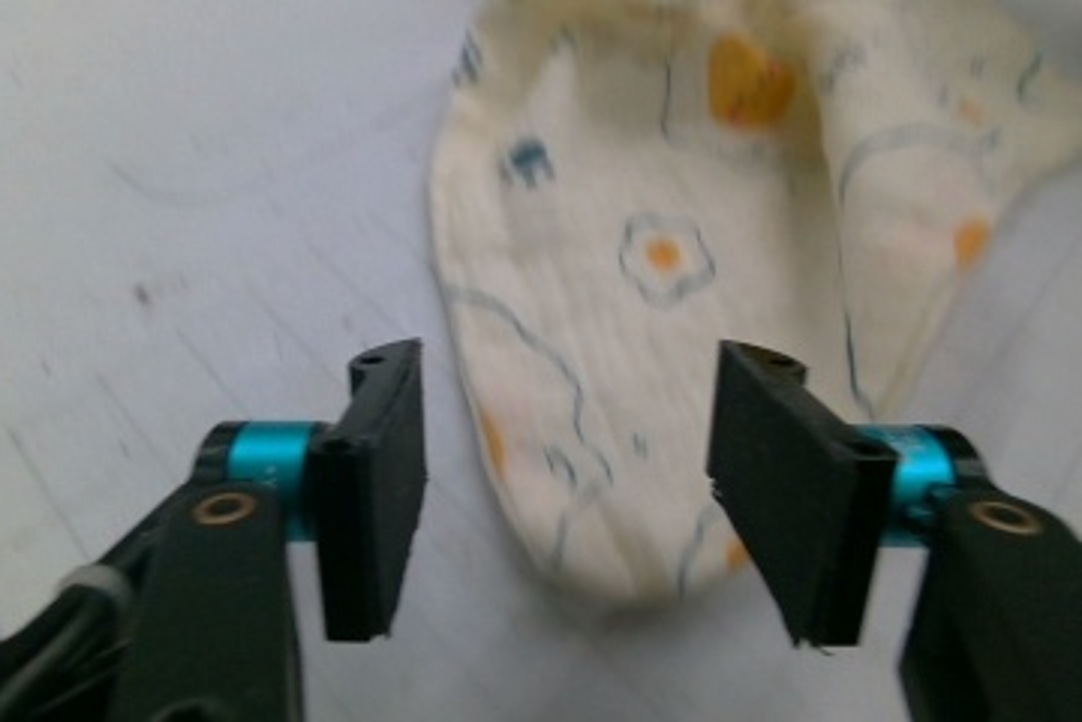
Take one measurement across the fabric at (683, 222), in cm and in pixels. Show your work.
Actual span ≈ 16.8 cm
Edge pixels: (466, 49), (904, 397)
Span in pixels = √((904 - 466)² + (397 - 49)²) = 559 px
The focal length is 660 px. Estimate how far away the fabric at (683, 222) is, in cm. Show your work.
Distance from the camera = focal length × actual span / span in pixels = 660 × 16.8 / 559 = 19.8 cm
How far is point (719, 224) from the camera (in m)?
0.188
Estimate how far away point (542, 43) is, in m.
0.211
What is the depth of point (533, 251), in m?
0.178
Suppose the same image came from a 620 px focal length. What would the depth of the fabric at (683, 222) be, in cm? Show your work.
Distance from the camera = focal length × actual span / span in pixels = 620 × 16.8 / 559 = 18.6 cm
